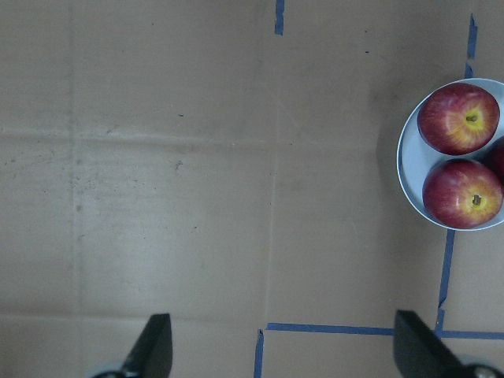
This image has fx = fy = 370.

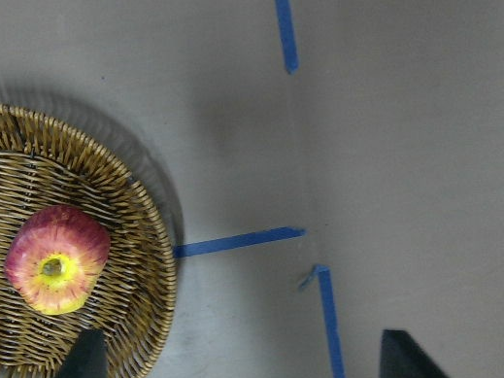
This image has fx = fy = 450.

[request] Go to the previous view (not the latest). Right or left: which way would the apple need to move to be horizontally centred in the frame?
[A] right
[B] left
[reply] B
